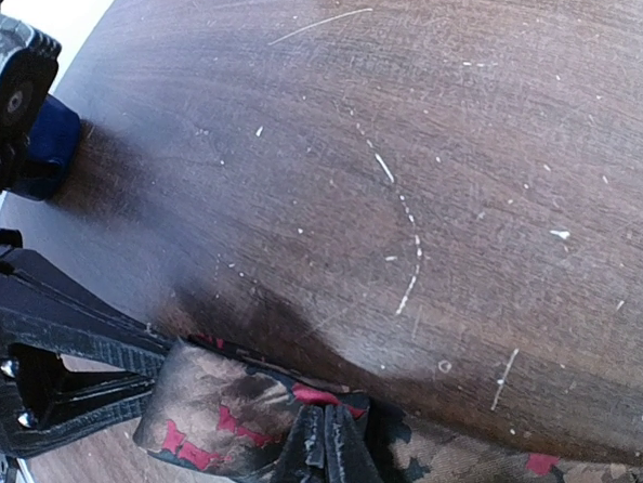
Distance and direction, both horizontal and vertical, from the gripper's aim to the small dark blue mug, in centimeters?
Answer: 19.8 to the left and 5.5 up
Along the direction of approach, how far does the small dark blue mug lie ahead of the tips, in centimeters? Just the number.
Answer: 15.6
